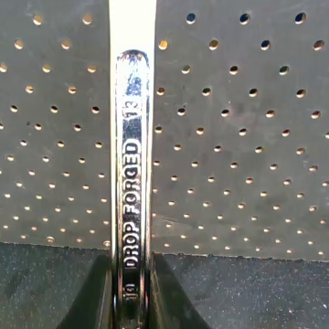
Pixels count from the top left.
Question: Report the depth value at point column 58, row 292. In metres, please. Roughly is fine. Tell me briefly.
Answer: Roughly 0.24 meters from the viewpoint.

Question: Who's farther from the camera here, point column 127, row 68 or point column 229, row 187? Answer in a sentence.
Answer: It's point column 229, row 187.

Question: Guess how far point column 46, row 86 is from the lens. In metres, please. Roughly is fine. Answer in a sentence.
Answer: I'd estimate 0.17 meters.

Question: Give me the direct distance from point column 316, row 110 to point column 127, row 68. In metres, please. Roughly is fine. Answer in a sentence.
Answer: My estimate is 0.15 meters.

